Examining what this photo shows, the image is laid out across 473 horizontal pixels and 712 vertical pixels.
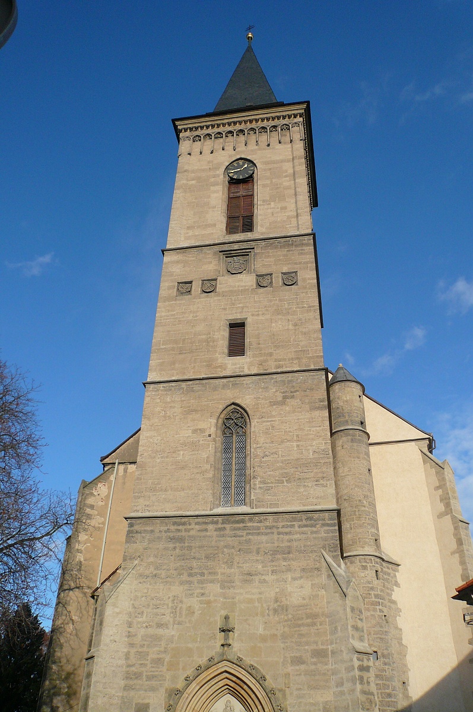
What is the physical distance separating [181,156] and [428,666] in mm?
16095

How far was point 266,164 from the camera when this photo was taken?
18.6 meters

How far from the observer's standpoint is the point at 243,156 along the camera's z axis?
1902cm

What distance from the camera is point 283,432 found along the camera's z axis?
1271 cm

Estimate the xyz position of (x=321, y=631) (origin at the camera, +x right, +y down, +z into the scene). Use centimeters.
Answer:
(147, 477, 1028)

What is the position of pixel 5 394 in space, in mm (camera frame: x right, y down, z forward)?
(-4353, 731, 11148)

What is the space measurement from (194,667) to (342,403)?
654 centimetres

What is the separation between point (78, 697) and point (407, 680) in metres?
6.64

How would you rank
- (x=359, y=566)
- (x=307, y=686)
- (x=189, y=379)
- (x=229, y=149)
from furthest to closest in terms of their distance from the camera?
(x=229, y=149) → (x=189, y=379) → (x=359, y=566) → (x=307, y=686)

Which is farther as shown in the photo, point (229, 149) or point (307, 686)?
point (229, 149)

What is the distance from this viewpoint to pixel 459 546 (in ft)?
43.8

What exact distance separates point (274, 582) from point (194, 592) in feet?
4.96

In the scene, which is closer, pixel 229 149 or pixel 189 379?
pixel 189 379

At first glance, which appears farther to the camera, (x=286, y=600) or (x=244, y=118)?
(x=244, y=118)

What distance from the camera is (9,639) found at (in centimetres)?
1168

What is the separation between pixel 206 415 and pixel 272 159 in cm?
943

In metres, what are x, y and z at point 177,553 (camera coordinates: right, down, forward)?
(-1.15, 3.84, 11.53)

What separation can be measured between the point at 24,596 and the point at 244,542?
13.3 feet

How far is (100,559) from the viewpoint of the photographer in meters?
13.5

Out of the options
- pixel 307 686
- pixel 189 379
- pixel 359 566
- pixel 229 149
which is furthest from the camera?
pixel 229 149

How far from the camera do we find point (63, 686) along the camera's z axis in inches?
464

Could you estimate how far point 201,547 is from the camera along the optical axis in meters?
11.5

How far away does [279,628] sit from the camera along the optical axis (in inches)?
412
